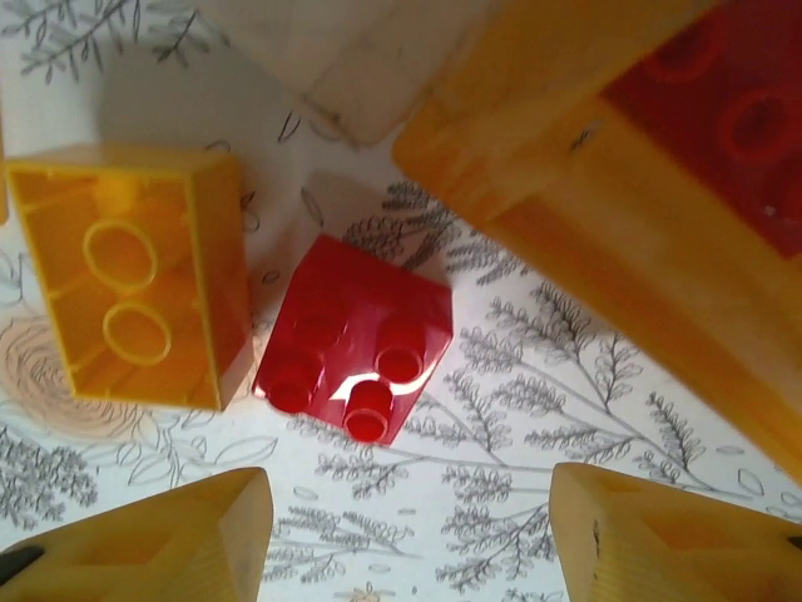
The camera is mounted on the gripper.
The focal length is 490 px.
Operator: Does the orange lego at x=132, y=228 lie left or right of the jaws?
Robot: left
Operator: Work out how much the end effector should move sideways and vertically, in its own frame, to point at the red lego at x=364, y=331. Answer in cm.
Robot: 0.9 left; 2.7 up
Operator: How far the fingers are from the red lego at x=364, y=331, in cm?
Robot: 3.1
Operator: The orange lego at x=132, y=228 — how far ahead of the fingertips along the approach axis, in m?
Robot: 0.012
